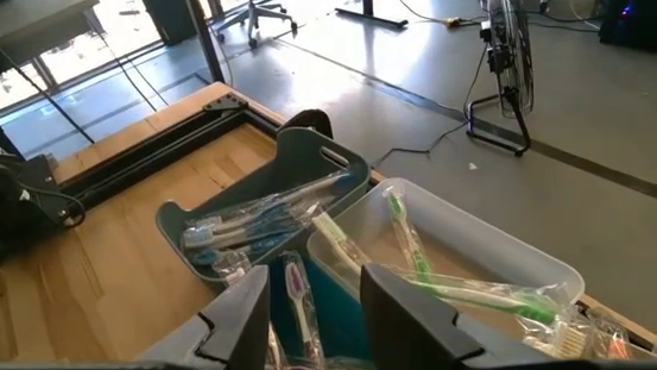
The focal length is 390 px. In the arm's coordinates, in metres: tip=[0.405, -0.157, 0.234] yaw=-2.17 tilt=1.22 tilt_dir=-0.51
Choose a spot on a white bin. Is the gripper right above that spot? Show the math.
White bin: at (467, 265)
Going straight down, the gripper lands: below the picture
Offset right in the picture ≈ 0.111 m
Offset up in the picture ≈ 0.163 m
Picture right, in the arm's axes = (cos(yaw), sin(yaw)) = (cos(-2.17), sin(-2.17)) = (-0.564, -0.826)
Picture up, in the arm's axes = (-sin(yaw), cos(yaw)) = (0.826, -0.564)
Move = offset right × picture right + offset up × picture up = 0.111 × (-0.564, -0.826) + 0.163 × (0.826, -0.564) = (0.072, -0.184) m
New position = tip + move = (0.405, -0.157) + (0.072, -0.184) = (0.477, -0.341) m
Distance to move = √(0.072² + (-0.184)²) = 0.198 m
Lined up (within 0.02 m)? 0.198 ≥ 0.02, so no
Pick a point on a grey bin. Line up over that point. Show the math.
Grey bin: at (253, 224)
Going straight down, the gripper lands: below the picture
Offset right in the picture ≈ -0.089 m
Offset up in the picture ≈ 0.236 m
Picture right, in the arm's axes = (cos(yaw), sin(yaw)) = (cos(-2.17), sin(-2.17)) = (-0.564, -0.826)
Picture up, in the arm's axes = (-sin(yaw), cos(yaw)) = (0.826, -0.564)
Move = offset right × picture right + offset up × picture up = -0.089 × (-0.564, -0.826) + 0.236 × (0.826, -0.564) = (0.245, -0.060) m
New position = tip + move = (0.405, -0.157) + (0.245, -0.060) = (0.650, -0.217) m
Distance to move = √(0.245² + (-0.060)²) = 0.252 m
Already lined up (within 0.02 m)? 0.252 ≥ 0.02, so no
